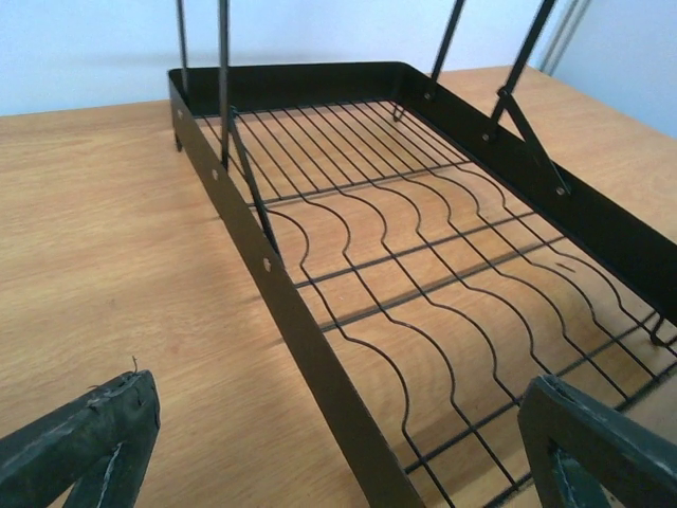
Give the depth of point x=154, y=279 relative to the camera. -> About 0.287 m
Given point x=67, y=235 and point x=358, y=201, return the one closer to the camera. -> Point x=67, y=235
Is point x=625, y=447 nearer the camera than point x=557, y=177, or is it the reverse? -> Point x=625, y=447
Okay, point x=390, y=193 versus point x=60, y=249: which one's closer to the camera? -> Point x=60, y=249
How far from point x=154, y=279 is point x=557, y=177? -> About 0.339 m
